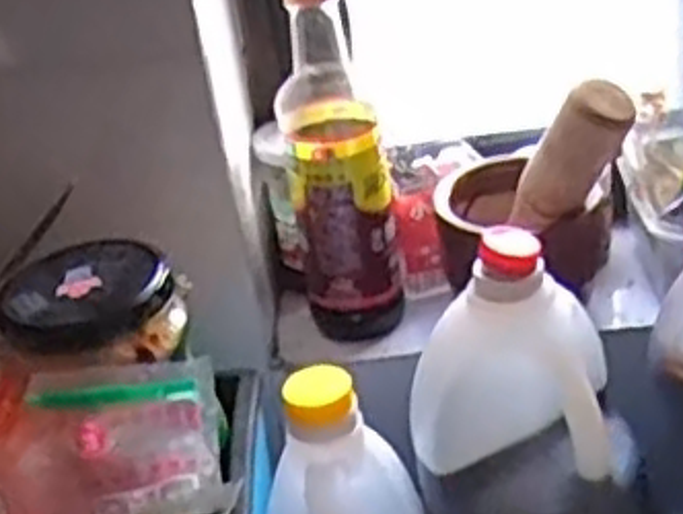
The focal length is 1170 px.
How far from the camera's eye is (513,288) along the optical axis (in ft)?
1.848

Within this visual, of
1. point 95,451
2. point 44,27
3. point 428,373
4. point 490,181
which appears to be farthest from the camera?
point 490,181

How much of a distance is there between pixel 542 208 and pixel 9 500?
334 millimetres

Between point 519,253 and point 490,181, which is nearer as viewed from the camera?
point 519,253

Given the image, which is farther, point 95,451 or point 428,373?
point 428,373

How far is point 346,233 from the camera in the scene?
2.399 ft

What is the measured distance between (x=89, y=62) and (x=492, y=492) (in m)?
0.331

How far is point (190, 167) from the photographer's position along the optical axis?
0.692 m

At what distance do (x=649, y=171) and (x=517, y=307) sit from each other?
0.867ft

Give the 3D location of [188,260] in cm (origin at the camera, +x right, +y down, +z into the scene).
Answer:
(-9.3, 0.2, 72.2)

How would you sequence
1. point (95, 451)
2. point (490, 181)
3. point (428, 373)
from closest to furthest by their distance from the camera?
point (95, 451)
point (428, 373)
point (490, 181)

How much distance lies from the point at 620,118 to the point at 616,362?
193 millimetres

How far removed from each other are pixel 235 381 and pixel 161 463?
10.1 centimetres

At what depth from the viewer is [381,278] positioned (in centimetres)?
75.1

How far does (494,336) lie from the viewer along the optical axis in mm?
558

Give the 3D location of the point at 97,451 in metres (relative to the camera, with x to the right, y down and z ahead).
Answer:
(-0.109, 0.088, 0.533)

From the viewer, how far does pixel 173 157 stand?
0.693 metres

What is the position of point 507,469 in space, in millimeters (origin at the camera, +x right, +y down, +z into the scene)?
(84, 108, 587)

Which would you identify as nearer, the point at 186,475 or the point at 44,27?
the point at 186,475

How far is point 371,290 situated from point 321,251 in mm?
42

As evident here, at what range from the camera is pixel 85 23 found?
0.667 metres

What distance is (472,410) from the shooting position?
22.55 inches

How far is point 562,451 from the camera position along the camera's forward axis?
600 millimetres
